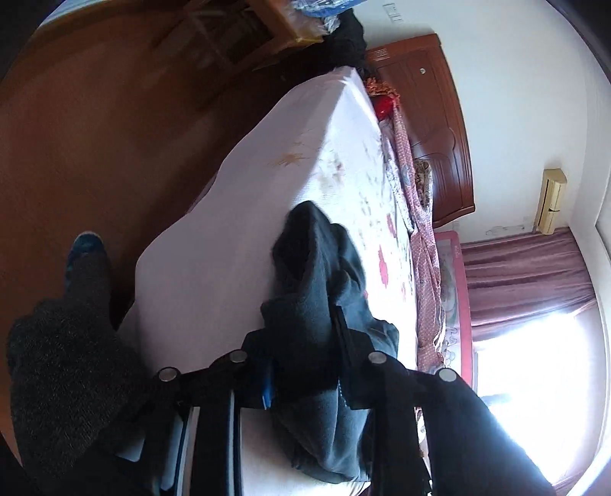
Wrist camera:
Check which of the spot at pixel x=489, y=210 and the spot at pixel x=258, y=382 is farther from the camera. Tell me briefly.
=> The spot at pixel x=489, y=210, by depth.
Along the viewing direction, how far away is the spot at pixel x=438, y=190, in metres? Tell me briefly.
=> Roughly 1.878 m.
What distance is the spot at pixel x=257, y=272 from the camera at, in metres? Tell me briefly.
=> Its depth is about 0.171 m.
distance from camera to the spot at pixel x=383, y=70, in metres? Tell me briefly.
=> Looks like 1.160 m.
